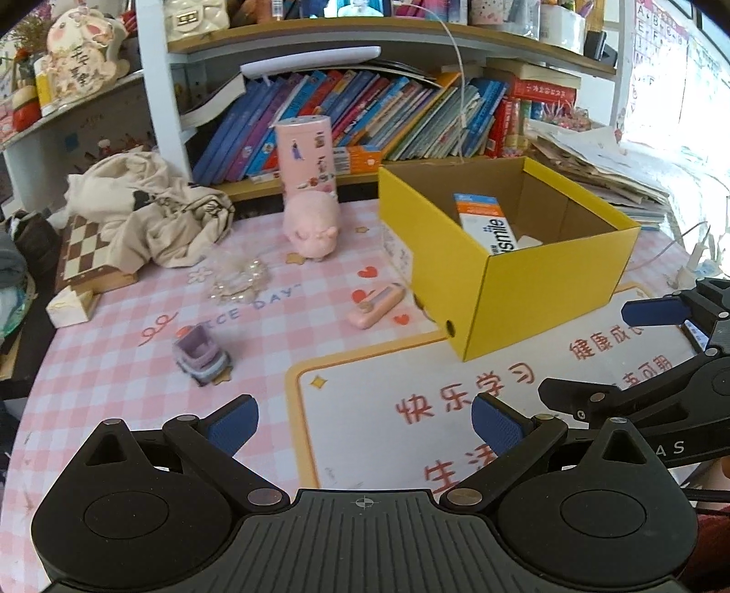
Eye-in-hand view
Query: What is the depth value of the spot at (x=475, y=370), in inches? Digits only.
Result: 12.1
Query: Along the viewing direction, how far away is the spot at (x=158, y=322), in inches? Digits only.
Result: 14.4
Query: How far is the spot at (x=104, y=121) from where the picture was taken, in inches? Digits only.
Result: 21.8
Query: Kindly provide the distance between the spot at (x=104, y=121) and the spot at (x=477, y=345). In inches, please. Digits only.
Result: 37.2
